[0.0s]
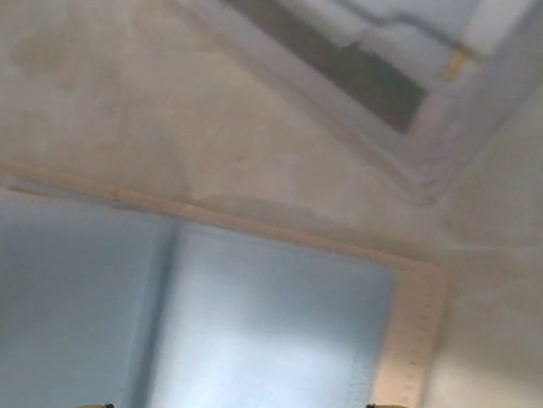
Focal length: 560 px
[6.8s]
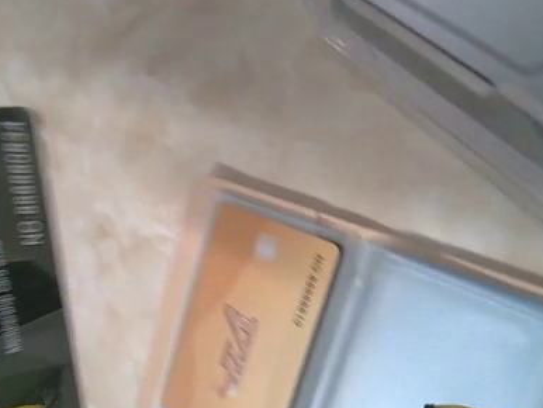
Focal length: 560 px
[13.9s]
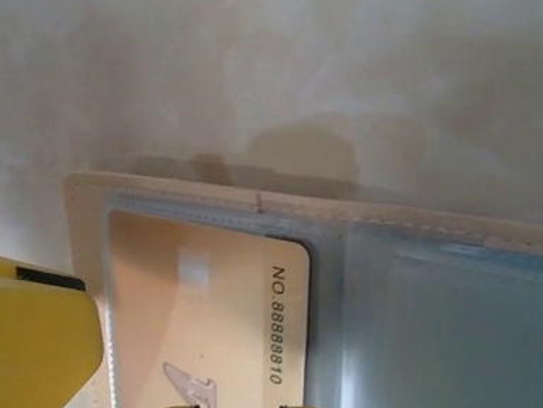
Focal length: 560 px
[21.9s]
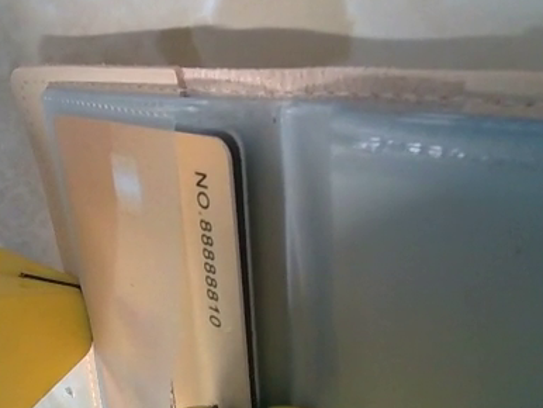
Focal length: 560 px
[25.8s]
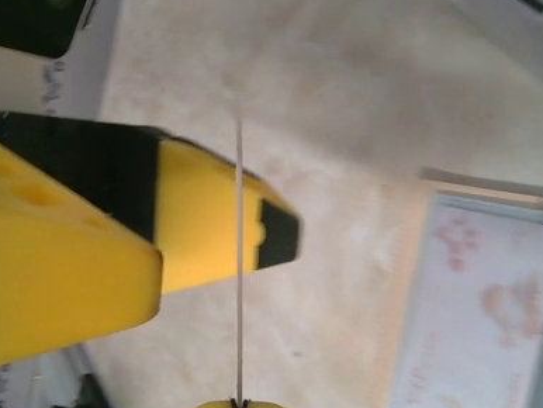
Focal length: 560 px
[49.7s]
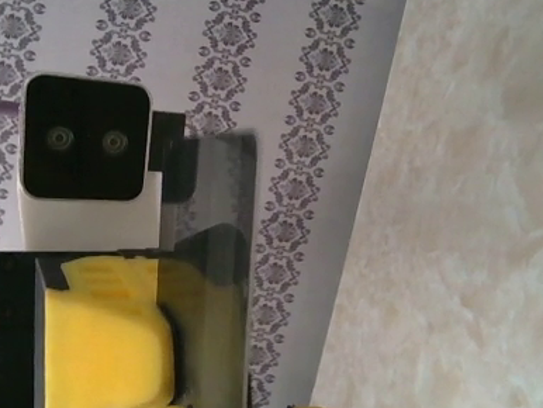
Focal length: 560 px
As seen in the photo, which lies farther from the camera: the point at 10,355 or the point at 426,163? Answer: point at 426,163
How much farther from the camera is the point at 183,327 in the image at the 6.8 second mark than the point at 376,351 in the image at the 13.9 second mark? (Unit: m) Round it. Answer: 0.11
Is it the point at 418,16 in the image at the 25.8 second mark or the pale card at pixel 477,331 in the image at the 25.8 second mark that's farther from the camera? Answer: point at 418,16 in the image at the 25.8 second mark
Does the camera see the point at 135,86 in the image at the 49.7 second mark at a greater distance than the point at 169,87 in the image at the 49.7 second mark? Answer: nope
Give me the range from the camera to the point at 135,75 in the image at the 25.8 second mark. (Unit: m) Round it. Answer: 0.55
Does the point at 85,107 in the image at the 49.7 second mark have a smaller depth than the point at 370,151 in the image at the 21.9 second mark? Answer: nope
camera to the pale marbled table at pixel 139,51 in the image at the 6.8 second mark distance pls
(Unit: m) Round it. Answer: 0.26
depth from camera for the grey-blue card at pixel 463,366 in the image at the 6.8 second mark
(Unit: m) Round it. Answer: 0.15
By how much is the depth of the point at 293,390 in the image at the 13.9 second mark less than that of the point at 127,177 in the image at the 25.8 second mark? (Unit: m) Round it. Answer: 0.09
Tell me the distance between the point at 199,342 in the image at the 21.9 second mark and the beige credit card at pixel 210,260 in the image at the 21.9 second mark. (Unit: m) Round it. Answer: 0.02
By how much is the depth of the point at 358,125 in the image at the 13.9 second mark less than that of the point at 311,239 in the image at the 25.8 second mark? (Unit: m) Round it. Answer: 0.20
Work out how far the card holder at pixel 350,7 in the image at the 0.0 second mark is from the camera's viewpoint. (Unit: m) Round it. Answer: 0.12
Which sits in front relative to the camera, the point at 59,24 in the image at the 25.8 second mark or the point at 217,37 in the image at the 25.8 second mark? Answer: point at 59,24 in the image at the 25.8 second mark
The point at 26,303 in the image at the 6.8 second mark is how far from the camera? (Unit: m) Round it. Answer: 0.12
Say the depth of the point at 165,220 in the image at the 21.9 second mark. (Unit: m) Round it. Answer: 0.09
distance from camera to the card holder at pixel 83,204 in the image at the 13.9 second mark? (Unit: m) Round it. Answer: 0.15
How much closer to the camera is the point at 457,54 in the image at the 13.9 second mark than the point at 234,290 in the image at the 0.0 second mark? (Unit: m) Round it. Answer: 0.06
